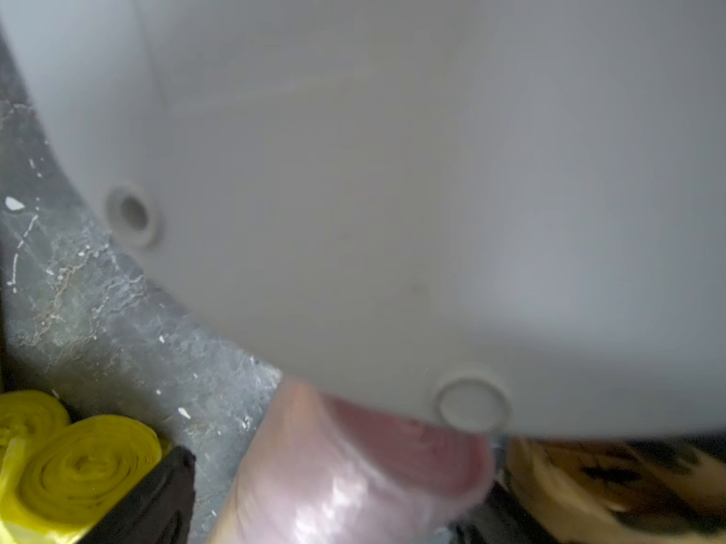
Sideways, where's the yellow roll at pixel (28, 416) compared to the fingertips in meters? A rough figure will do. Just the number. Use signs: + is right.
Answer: -0.15
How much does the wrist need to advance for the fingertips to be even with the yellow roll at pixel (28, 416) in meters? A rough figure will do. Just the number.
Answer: 0.05
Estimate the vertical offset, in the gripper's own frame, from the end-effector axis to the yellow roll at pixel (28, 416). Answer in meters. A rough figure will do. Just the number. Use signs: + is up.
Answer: -0.04
